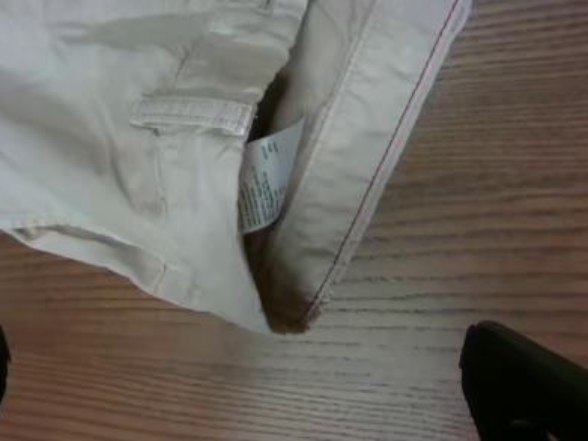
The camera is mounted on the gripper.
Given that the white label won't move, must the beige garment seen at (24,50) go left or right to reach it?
Right.
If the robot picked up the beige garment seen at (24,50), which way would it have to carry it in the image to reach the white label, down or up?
Down.
